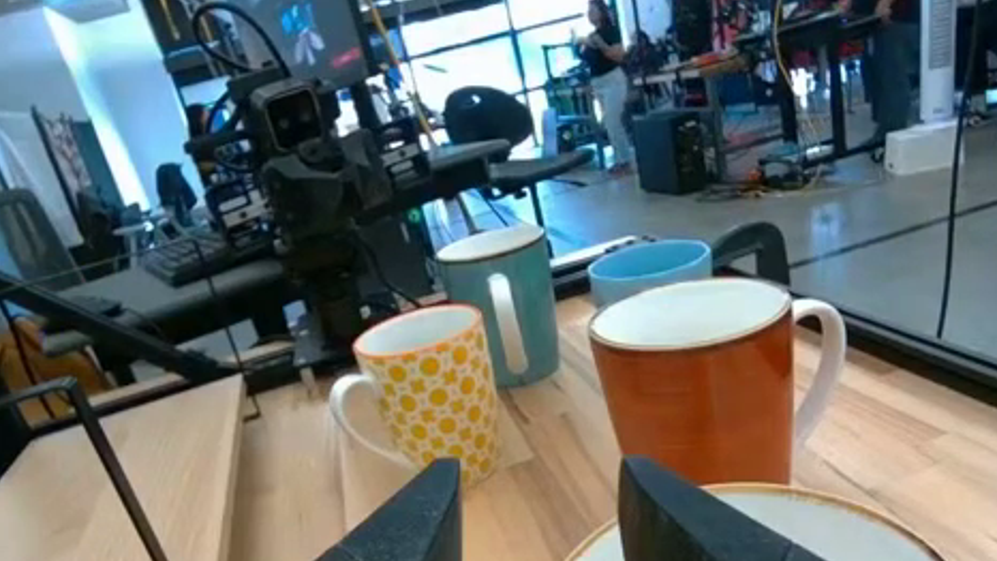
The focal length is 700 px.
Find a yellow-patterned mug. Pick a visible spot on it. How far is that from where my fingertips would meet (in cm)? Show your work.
Where the fingertips would meet: at (556, 480), depth ≈ 10.9 cm
Yellow-patterned mug: at (424, 358), depth ≈ 41.8 cm
Ahead = object depth − fingertip depth = 41.8 − 10.9 = 30.9 cm
Right of the fingertips ≈ -4.9 cm
Down from the fingertips ≈ -2.1 cm
Distance = √(ahead² + right² + down²) = √(30.9² + (-4.9)² + (-2.1)²) = 31.4 cm
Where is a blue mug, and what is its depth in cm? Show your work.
Pixel: (685, 262)
Edges: (591, 283), (708, 250)
Size in pixels = √((708 − 591)² + (283 − 250)²) = 122 px
Real size ≈ 8.8 cm
Depth = focal length × real size / size in pixels = 700 × 8.8 / 122 = 50.5 cm
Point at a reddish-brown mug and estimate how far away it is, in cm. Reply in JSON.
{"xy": [694, 337], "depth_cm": 30.8}
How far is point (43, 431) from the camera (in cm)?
67.9
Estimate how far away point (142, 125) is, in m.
4.293
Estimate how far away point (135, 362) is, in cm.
81.1
